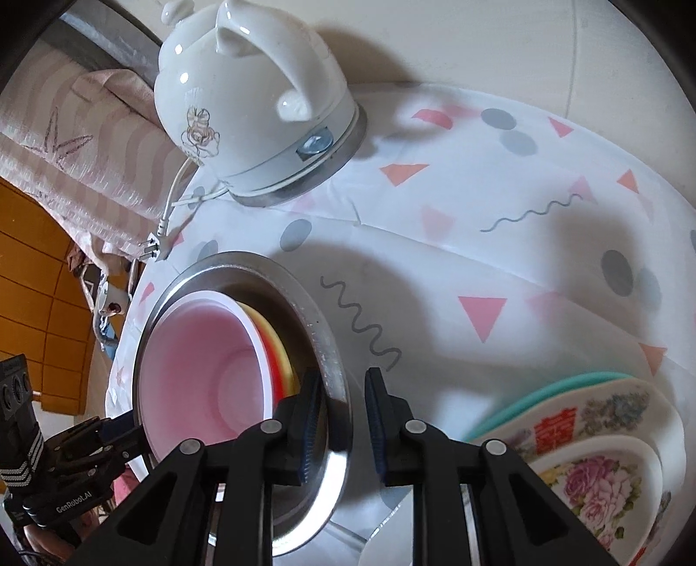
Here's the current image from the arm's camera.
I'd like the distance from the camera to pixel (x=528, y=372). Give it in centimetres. 10.8 cm
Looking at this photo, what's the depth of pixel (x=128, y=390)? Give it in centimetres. 23.0 cm
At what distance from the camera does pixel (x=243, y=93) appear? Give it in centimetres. 11.4 cm
